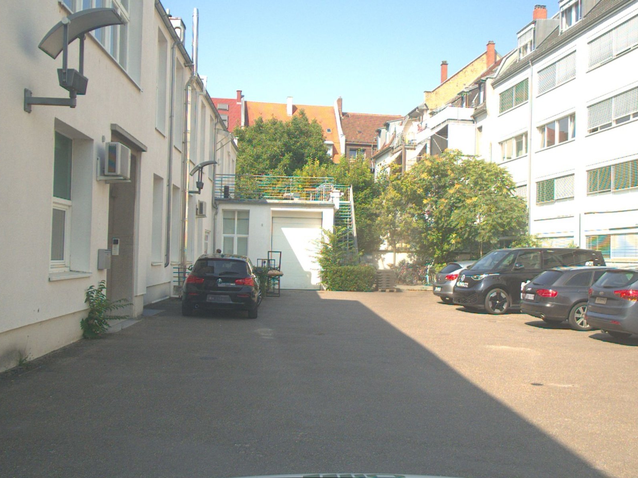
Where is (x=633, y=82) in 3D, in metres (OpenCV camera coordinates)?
(13.95, -6.61, 28.48)

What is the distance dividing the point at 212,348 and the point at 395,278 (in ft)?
78.3

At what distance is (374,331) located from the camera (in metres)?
13.2

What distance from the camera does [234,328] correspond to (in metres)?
13.1

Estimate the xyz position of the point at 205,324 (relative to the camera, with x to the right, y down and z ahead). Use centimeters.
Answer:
(-238, 169, 1345)

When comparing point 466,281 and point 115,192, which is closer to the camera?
point 115,192

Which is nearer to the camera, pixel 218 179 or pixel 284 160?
pixel 218 179

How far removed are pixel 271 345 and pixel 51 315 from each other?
3.51 metres

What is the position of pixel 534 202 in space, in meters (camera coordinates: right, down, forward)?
(12.51, -2.02, 37.34)

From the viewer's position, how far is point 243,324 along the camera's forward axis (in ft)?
45.6

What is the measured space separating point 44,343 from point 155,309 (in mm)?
7733

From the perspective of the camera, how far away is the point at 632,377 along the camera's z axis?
866 cm

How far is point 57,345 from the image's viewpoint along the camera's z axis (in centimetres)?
907

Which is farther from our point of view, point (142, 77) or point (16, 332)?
point (142, 77)

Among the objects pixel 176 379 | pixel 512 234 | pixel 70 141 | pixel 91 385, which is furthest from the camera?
pixel 512 234

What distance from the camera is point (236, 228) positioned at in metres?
31.0

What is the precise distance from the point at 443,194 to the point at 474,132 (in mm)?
9965

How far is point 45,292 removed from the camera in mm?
8540

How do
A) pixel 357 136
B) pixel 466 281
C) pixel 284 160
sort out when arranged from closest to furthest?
pixel 466 281, pixel 284 160, pixel 357 136

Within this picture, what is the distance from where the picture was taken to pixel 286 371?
27.2 ft

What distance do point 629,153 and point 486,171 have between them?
9.38 metres

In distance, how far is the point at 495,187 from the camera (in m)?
37.2

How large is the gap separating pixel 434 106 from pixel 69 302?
167 feet
